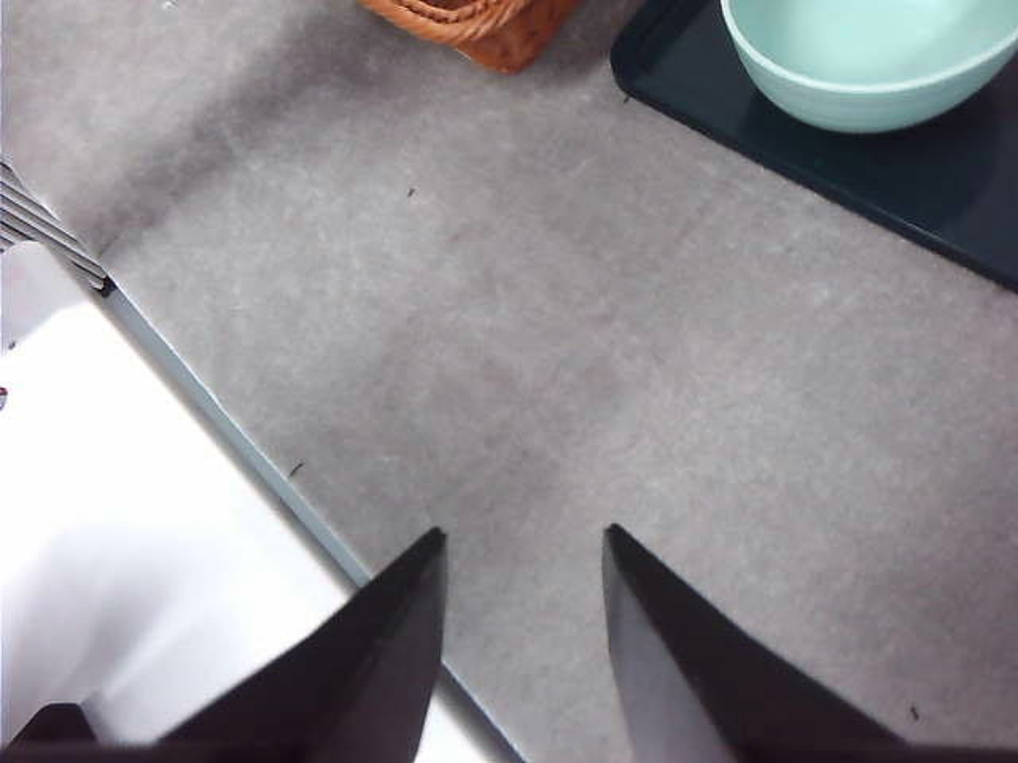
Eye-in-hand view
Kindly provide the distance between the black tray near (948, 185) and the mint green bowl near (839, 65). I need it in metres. Roughly 0.078 m in a straight line.
